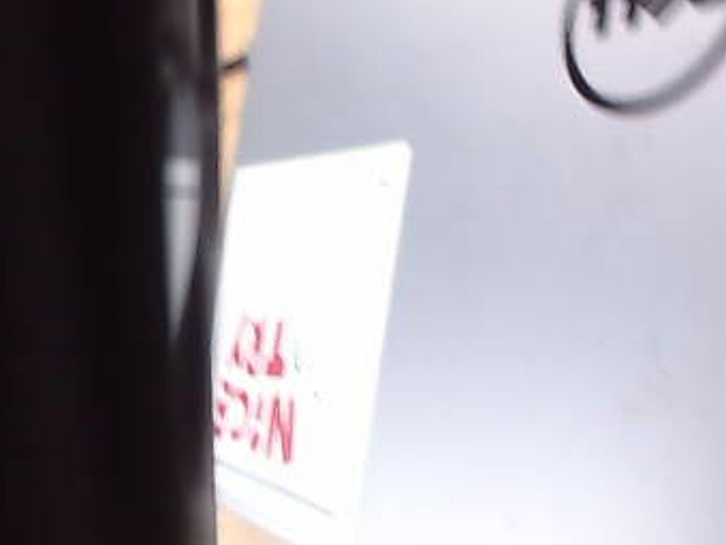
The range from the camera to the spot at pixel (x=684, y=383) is 152 mm.
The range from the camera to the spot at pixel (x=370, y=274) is 226 mm.
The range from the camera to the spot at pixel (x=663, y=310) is 157 mm.
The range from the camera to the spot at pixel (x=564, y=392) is 171 mm.
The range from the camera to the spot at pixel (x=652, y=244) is 160 mm.
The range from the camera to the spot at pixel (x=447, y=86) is 214 mm.
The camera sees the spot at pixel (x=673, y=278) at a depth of 156 mm.
